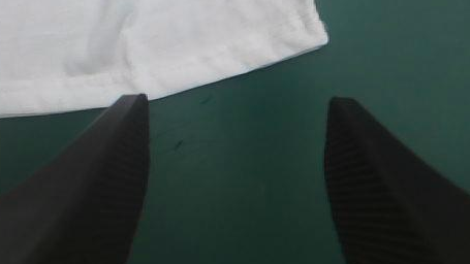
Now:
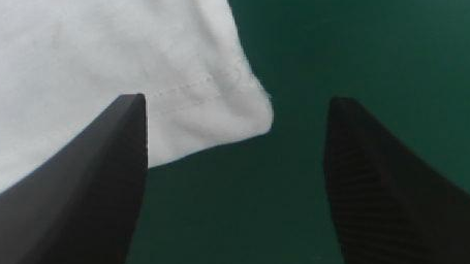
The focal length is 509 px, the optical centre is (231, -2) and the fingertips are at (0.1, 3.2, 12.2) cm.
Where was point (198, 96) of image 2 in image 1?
[293, 27]
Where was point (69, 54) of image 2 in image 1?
[233, 5]
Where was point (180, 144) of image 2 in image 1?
[282, 52]
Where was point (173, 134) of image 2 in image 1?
[278, 47]
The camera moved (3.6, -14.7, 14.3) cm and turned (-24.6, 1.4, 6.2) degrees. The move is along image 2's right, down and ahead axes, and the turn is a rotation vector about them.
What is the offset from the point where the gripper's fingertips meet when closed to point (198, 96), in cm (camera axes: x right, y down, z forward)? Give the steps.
Same point in image 1: (293, 27)
Lens distortion: small
Without the rotation = (293, 27) rotated by (24.6, -1.4, -6.2) degrees = (275, -207)
Parallax in y = -207 - 96 = -303 px
Pixels from centre = -207 - (-2) = -205 px
Depth = (focal length * move down - pixels from centre * move ahead) / parallax = (509 * (-14.7) - (-205) * 14.3) / (-303) = (-7482.3 - (-2931.5)) / (-303) = -4550.8 / (-303) = 15.0 cm
Right of the camera = (x - centre x) * depth / focal length = (198 - 231) * 15.0 / 509 = -1.0 cm
Down from the camera = (y - centre y) * depth / focal length = (96 - (-2)) * 15.0 / 509 = 2.9 cm
Offset = (right, down, depth) - fingertips = (-1.0, 2.9, 15.0) - (0.1, 3.2, 12.2) = (-1.1, -0.3, 2.8) cm
Between the fingers? no
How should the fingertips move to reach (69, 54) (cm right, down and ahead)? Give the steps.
Same point in image 1: (233, 5)
Lens distortion: small
Without the rotation = (233, 5) rotated by (24.6, -1.4, -6.2) degrees = (208, -226)
Parallax in y = -226 - 54 = -280 px
Pixels from centre = -226 - (-2) = -224 px
Depth = (focal length * move down - pixels from centre * move ahead) / parallax = (509 * (-14.7) - (-224) * 14.3) / (-280) = (-7482.3 - (-3203.2)) / (-280) = -4279.1 / (-280) = 15.3 cm
Right of the camera = (x - centre x) * depth / focal length = (69 - 231) * 15.3 / 509 = -4.9 cm
Down from the camera = (y - centre y) * depth / focal length = (54 - (-2)) * 15.3 / 509 = 1.7 cm
Offset = (right, down, depth) - fingertips = (-4.9, 1.7, 15.3) - (0.1, 3.2, 12.2) = (-5.0, -1.5, 3.1) cm
Between the fingers? no
